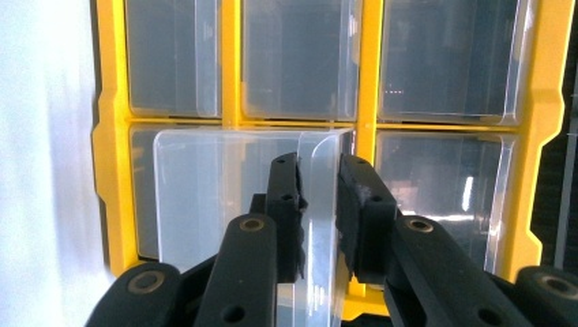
**Question:** Is point (135, 236) further away from the camera than point (496, 116)?
**Answer:** yes

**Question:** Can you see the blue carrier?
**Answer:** no

**Question:** Does this frame include the organizer?
**Answer:** yes

**Question:** Can you tell how far point (378, 41) is from the camera? Use inches. Just the number.
**Answer:** 7.3

